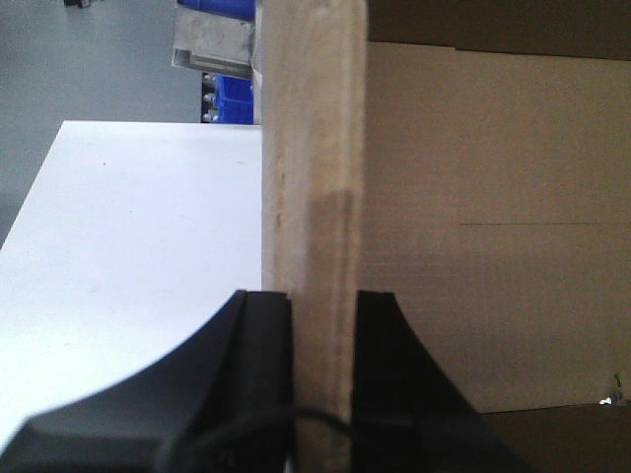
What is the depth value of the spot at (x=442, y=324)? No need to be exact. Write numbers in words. thirty-four centimetres
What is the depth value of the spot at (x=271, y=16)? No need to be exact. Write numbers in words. twenty centimetres
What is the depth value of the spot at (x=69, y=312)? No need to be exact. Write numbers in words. fifty-four centimetres
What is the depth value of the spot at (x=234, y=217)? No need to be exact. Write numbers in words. seventy-one centimetres
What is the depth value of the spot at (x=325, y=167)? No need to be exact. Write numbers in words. eight centimetres
